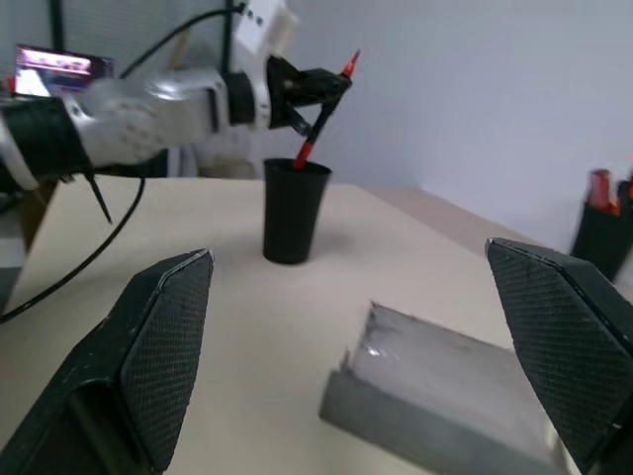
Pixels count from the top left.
Distance from pixel [183, 79] to pixel [585, 201]? Give it in meters. Roughly is fine. Just the number.

0.54

Say the depth of pixel [183, 79]. Give it in meters. Roughly is fine. Just the number.

0.33

Looking at this photo, what's the depth of pixel [155, 431]? Give it in meters. Roughly is fine. Just the number.

0.07

What's nearer the camera in this picture, pixel [525, 351] or pixel [585, 201]?

pixel [525, 351]

Estimate depth: pixel [194, 118]. Give it in meters. Roughly is fine. Just the number.

0.34

what's the real distance pixel [155, 431] to pixel [194, 118]
Give it in meters. Roughly is fine. Just the number.

0.31

How far does pixel [115, 95] lie from the point of view of this shot? Give it in meters. Roughly is fine. Just the number.

0.31

